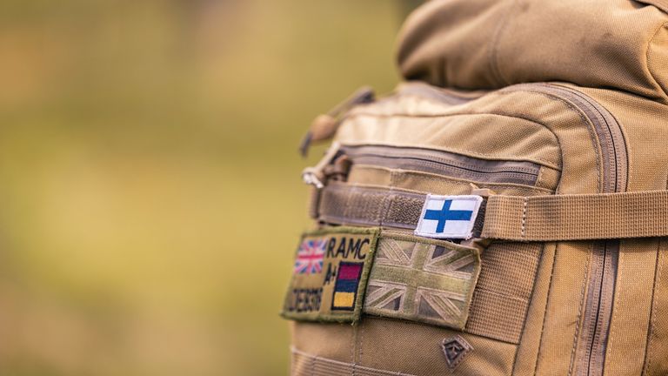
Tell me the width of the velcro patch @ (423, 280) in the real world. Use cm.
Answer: 6.2 cm
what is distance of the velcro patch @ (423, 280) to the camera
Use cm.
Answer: 73.0 cm
